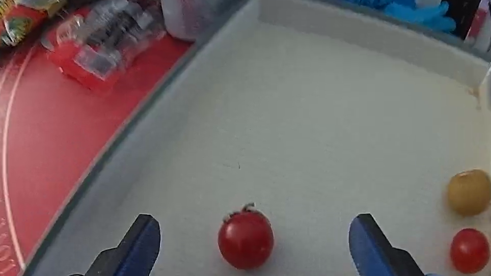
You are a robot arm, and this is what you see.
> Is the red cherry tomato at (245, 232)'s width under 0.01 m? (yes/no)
No.
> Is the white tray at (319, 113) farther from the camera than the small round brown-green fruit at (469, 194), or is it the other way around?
The white tray.
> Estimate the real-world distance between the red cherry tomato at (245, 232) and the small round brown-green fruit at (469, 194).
About 0.115 m.
